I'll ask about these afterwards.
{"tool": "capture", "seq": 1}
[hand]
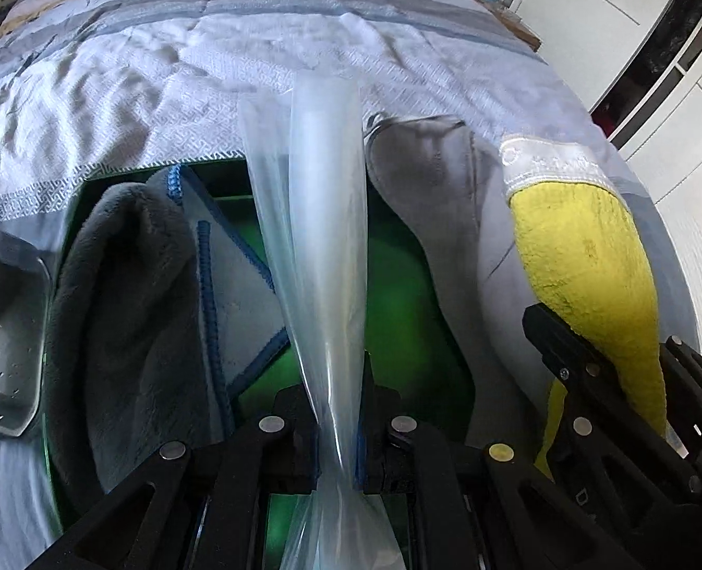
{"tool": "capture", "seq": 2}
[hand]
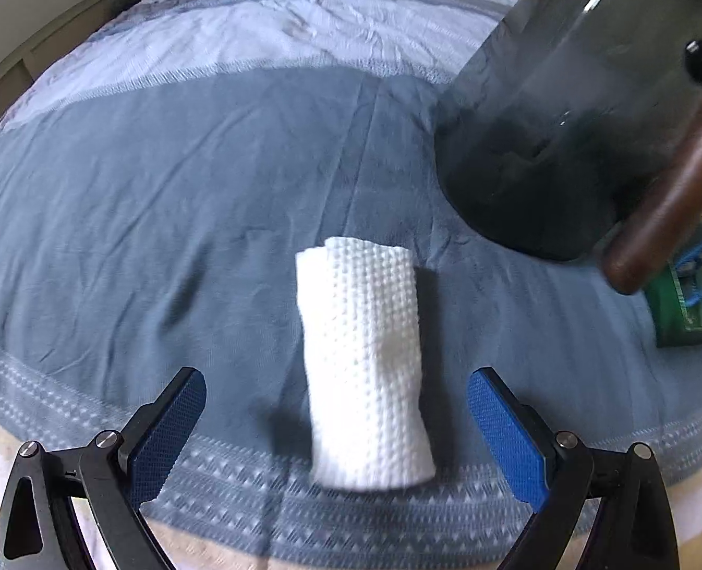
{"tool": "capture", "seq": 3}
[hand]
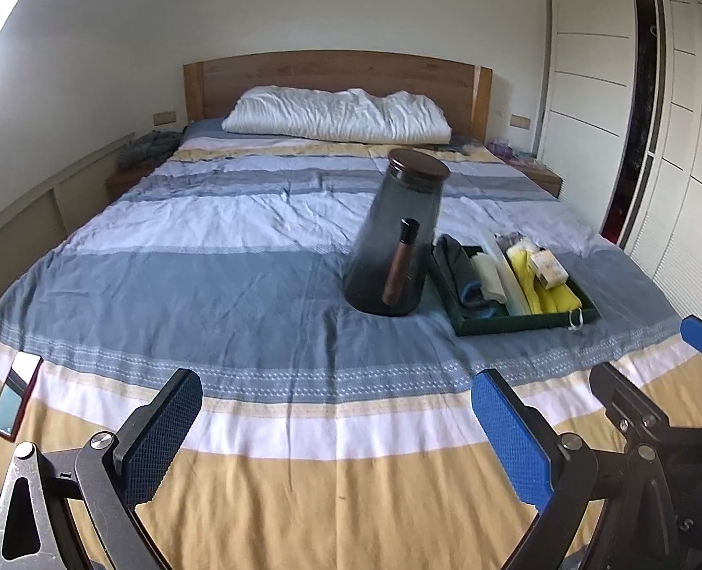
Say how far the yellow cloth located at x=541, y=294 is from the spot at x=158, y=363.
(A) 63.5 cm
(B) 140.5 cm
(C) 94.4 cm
(A)
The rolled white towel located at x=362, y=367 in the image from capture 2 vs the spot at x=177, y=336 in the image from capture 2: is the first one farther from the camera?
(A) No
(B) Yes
(A)
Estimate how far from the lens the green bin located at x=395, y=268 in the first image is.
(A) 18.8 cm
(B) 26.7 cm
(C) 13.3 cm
(A)
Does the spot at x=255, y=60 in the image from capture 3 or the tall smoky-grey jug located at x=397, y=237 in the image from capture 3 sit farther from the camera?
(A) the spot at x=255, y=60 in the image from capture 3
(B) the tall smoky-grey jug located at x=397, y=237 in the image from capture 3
(A)
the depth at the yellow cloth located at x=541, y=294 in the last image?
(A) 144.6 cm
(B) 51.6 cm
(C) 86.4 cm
(B)
